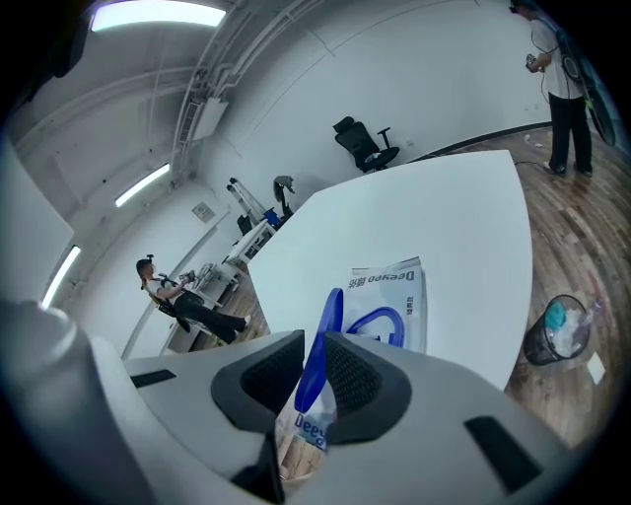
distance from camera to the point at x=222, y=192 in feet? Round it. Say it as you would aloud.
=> Eleven feet.
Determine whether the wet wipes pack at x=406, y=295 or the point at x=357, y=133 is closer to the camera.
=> The wet wipes pack at x=406, y=295.
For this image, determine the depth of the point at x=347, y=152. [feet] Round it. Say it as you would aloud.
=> Seven feet.
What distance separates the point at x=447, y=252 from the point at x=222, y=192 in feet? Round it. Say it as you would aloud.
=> Fifteen feet.
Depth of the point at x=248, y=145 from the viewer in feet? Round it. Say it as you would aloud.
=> Eight feet.
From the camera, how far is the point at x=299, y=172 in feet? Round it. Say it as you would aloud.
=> Eight feet.
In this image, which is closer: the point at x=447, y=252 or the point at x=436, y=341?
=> The point at x=436, y=341.
